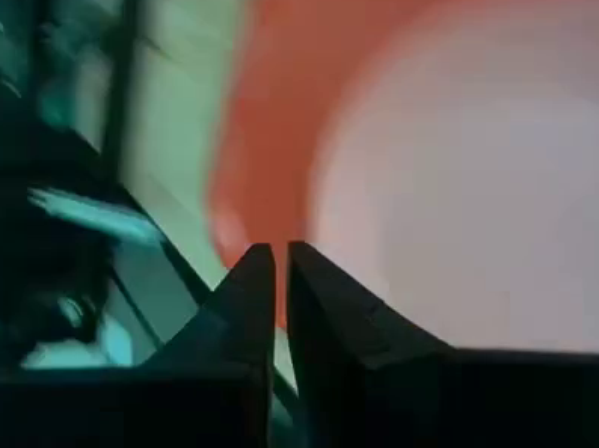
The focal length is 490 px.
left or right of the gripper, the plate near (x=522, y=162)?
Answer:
right
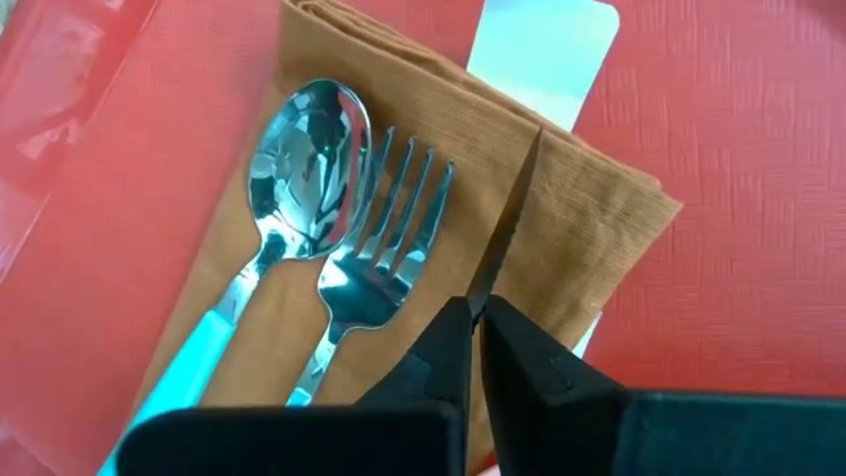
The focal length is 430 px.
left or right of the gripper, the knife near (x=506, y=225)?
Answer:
right
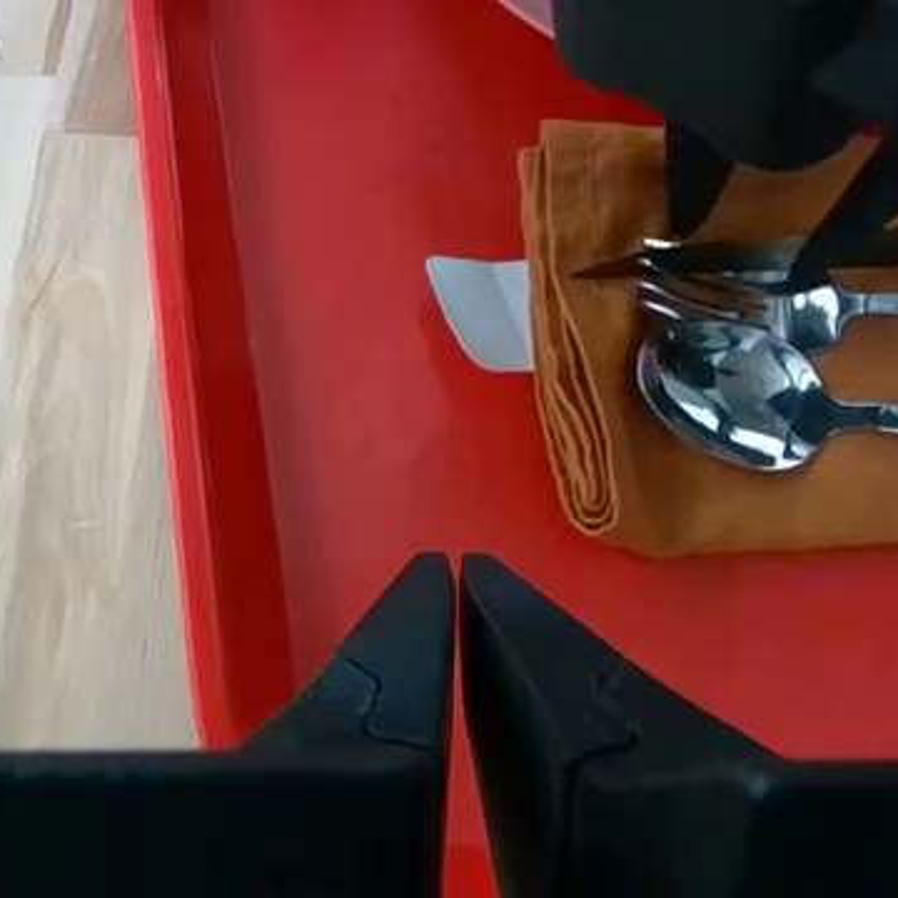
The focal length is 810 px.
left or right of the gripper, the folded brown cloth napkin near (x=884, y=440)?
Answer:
right
